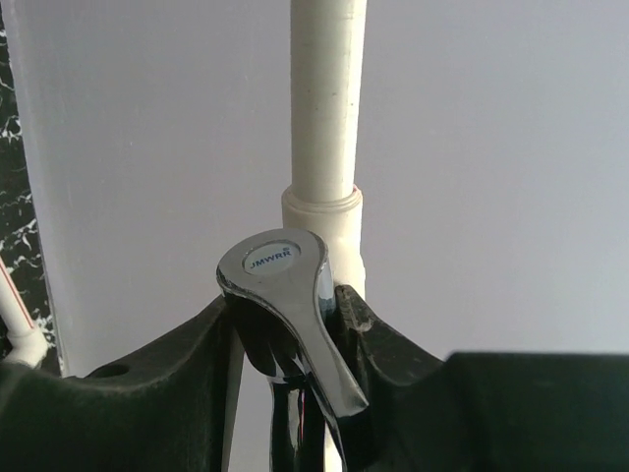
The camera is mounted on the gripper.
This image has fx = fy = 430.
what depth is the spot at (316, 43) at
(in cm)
around 13.3 centimetres
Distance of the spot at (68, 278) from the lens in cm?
around 60.3 centimetres
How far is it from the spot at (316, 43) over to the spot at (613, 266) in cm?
around 62.2 centimetres
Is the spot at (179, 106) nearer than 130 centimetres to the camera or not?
yes
